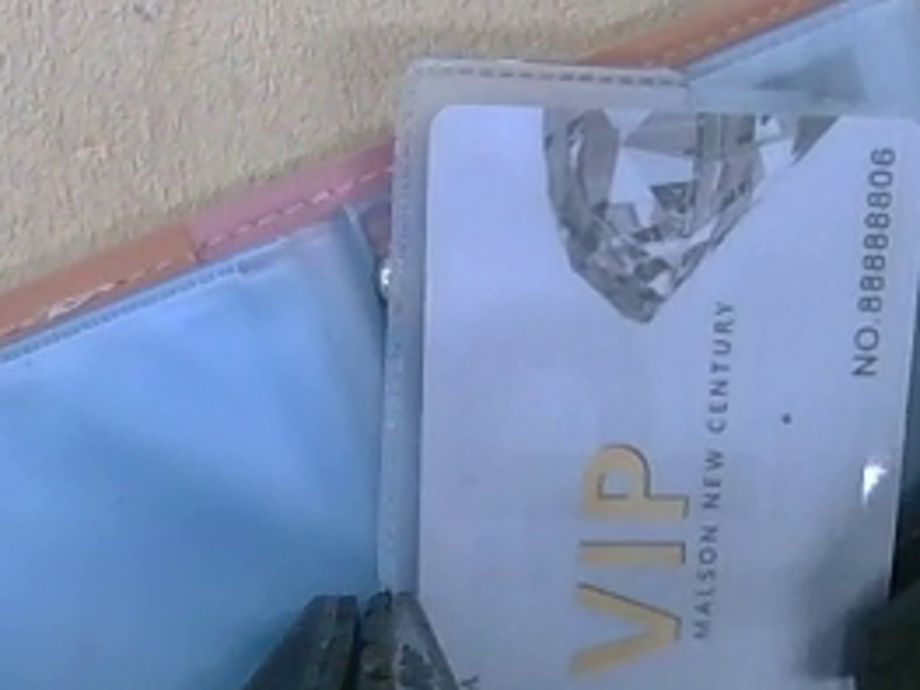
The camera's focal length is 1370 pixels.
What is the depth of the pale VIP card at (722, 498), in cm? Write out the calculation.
Actual size ~ 5.5 cm
Edges: (418, 477), (893, 510)
Size in the image = sqrt((893 - 418)**2 + (510 - 477)**2) = 476 px
Depth = focal length * actual size / size in the image = 1370 * 5.5 / 476 = 15.8 cm
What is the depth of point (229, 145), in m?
0.148
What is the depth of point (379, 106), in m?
0.152
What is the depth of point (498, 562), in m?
0.149
